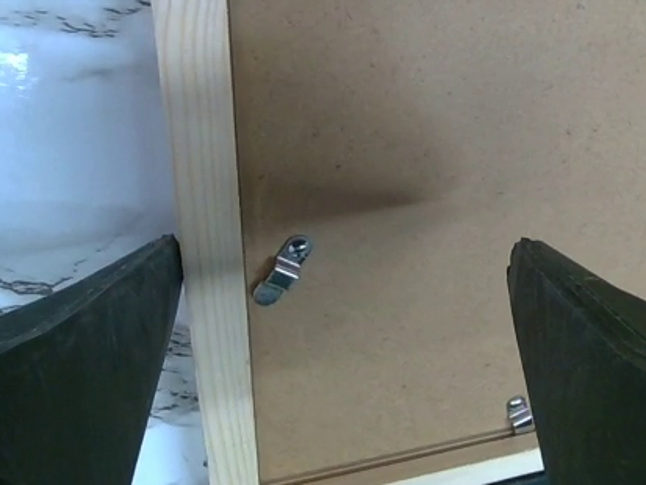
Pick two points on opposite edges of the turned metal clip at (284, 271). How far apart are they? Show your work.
Actual size: about 2.3 cm
Opposite edges: (263, 306), (306, 237)
Apparent size = sqrt((306 - 263)^2 + (306 - 237)^2) = 81 px
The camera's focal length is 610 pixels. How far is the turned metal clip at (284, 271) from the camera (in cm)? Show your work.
Depth = focal length * actual size / apparent size = 610 * 2.3 / 81 = 17.3 cm
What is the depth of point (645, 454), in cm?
7.9
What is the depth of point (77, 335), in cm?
9.5
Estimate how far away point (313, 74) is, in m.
0.148
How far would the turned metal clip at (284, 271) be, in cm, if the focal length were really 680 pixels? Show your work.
Depth = focal length * actual size / apparent size = 680 * 2.3 / 81 = 19.3 cm
